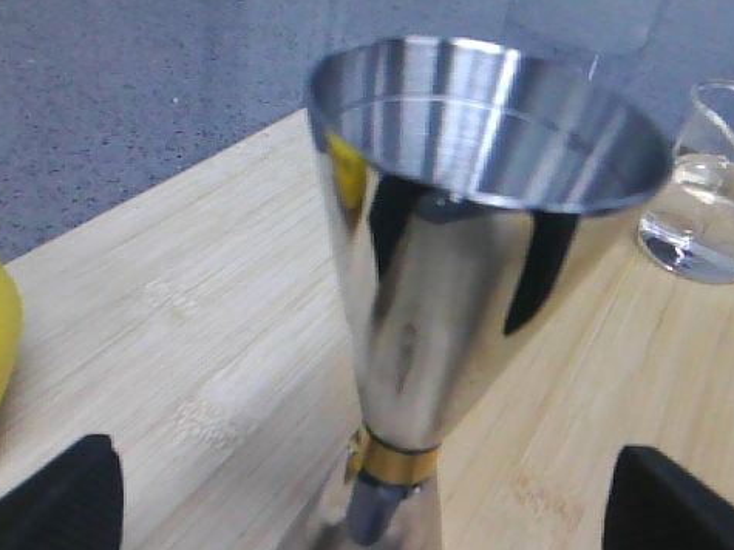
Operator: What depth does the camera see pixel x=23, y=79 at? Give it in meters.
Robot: Maybe 0.367m.
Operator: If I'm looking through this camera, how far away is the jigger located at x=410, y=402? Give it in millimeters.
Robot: The camera is 114mm from the jigger located at x=410, y=402.
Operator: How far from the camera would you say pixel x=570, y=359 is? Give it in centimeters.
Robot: Maybe 24.2cm.
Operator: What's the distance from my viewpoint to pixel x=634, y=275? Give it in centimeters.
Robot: I'd estimate 28.5cm.
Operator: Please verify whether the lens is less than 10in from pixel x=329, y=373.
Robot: Yep
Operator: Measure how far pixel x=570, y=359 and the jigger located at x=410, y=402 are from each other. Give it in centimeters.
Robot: 14.0cm
